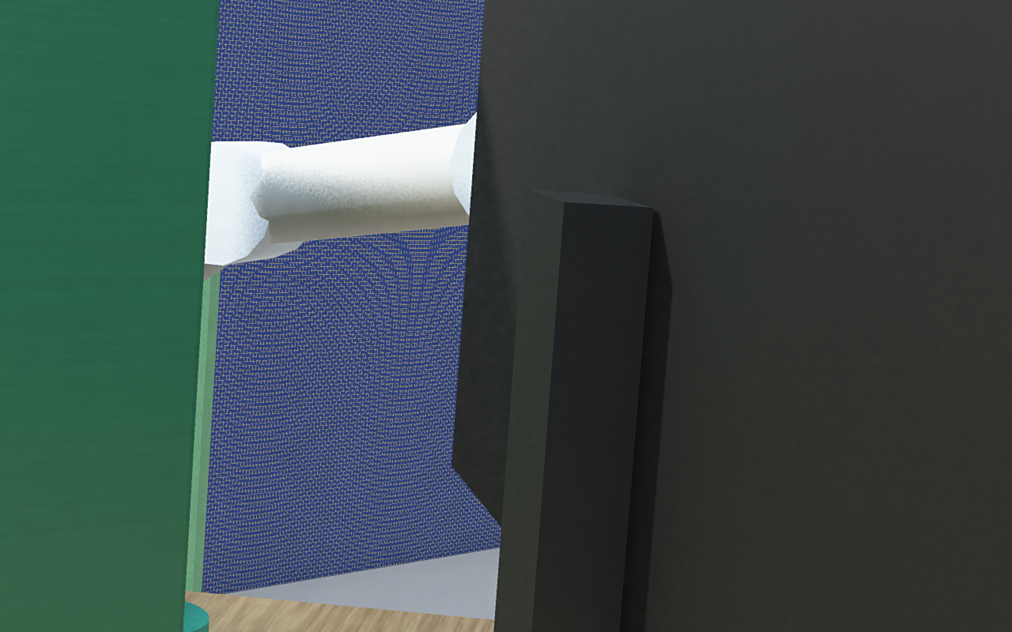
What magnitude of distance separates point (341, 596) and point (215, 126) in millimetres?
1053

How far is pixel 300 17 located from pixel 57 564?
3758mm

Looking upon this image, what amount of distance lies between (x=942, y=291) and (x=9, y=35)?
569mm

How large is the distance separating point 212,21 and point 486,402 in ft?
0.741

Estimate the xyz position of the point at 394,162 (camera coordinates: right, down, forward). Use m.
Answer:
(-0.063, -0.087, 1.228)

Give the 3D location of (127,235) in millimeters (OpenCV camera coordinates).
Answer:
(-161, -34, 926)

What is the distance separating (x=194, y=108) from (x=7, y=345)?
0.133 meters

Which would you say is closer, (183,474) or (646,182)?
(646,182)

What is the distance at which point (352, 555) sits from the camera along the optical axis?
4923 mm

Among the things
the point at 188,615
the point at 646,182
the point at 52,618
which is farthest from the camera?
the point at 188,615

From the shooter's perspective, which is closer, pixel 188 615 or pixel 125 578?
pixel 125 578

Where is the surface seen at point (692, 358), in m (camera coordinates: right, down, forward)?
(0.047, 0.011, 0.552)

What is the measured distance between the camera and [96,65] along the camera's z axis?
0.904m

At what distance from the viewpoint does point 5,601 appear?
0.908 meters

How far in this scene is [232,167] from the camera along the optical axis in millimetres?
1301

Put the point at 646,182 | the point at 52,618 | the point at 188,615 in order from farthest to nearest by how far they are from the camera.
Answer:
1. the point at 188,615
2. the point at 52,618
3. the point at 646,182

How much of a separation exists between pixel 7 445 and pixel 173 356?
0.087 metres

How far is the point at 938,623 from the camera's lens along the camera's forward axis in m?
0.385

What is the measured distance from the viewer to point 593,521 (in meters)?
0.601

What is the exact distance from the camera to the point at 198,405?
3391 mm

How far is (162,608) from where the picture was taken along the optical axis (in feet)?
3.160

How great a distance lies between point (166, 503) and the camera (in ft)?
3.141
